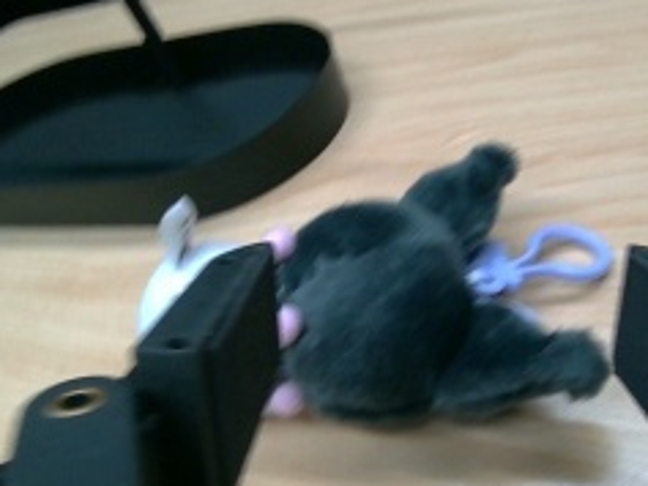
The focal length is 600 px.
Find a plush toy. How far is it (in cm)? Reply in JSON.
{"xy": [414, 350], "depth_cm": 14.8}
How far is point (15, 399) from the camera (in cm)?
22.8
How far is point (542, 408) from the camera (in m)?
0.167
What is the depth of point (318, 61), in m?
0.352
